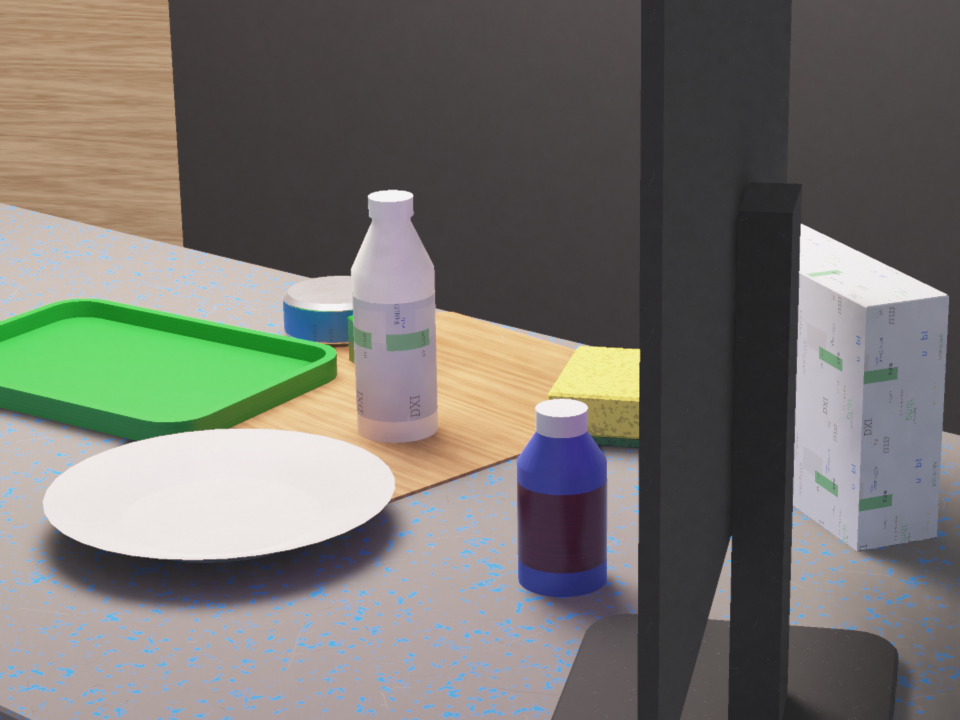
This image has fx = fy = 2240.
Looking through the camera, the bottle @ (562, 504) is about 4.2 ft away.
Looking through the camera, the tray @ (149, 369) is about 5.5 ft away.
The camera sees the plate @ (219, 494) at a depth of 4.7 ft.
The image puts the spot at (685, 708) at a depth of 3.8 ft.
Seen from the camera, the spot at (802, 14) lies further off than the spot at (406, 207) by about 1.4 ft.
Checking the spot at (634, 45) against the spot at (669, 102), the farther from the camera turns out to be the spot at (634, 45).
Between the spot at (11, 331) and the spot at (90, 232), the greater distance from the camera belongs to the spot at (90, 232).
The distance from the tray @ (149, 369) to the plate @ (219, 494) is 0.9 ft.
